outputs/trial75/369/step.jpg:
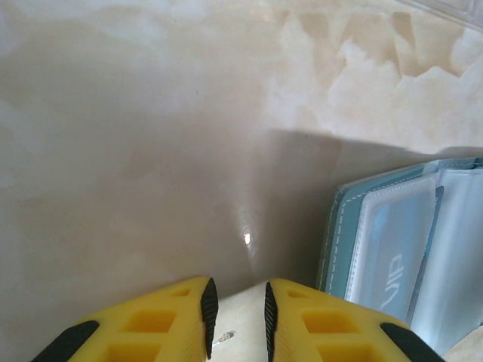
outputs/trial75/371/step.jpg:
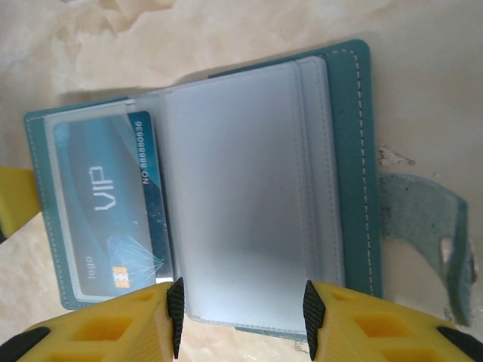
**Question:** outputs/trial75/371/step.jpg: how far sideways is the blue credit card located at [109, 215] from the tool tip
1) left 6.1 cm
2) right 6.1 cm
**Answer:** 1

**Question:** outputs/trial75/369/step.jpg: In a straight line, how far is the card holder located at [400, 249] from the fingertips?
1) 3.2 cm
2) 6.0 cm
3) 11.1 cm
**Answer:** 2

